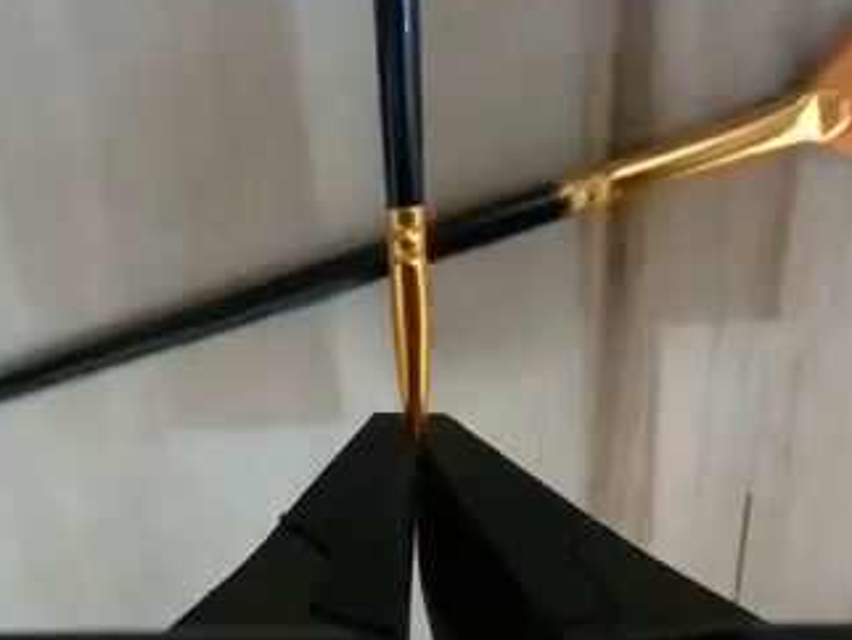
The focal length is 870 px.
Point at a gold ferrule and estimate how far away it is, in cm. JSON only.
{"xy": [803, 120], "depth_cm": 9.7}
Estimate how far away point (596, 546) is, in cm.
7.1
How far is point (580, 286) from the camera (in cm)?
11.1
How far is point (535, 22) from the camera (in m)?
0.099
